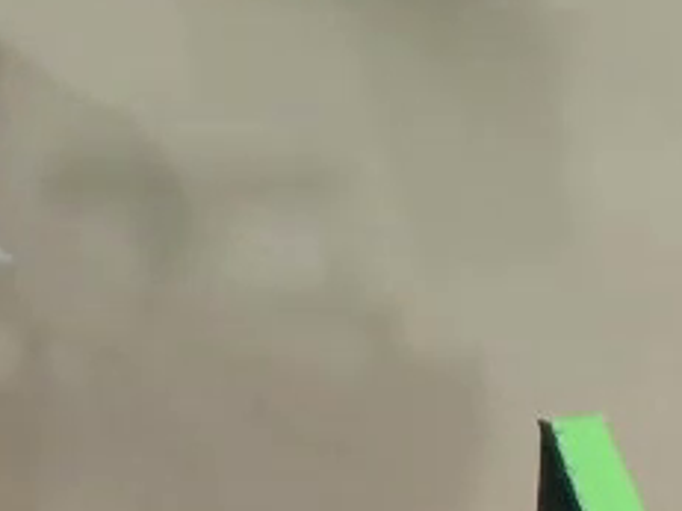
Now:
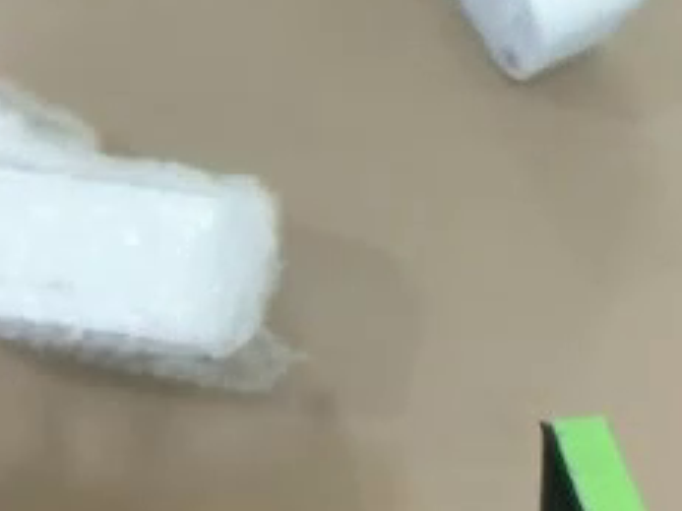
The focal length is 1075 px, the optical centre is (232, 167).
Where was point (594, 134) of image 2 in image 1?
[488, 39]
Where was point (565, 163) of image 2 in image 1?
[436, 70]
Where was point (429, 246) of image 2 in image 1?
[218, 140]
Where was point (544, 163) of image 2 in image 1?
[407, 63]
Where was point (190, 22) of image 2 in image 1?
out of view
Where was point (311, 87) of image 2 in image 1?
out of view
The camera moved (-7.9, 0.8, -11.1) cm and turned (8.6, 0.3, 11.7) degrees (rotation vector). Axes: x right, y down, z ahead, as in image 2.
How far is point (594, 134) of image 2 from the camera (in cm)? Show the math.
Match in image 1: (488, 39)
Lens distortion: too large to triangulate
Depth ≈ 42.3 cm
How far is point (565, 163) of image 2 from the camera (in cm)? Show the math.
Match in image 1: (436, 70)
Lens distortion: too large to triangulate
Depth ≈ 42.1 cm
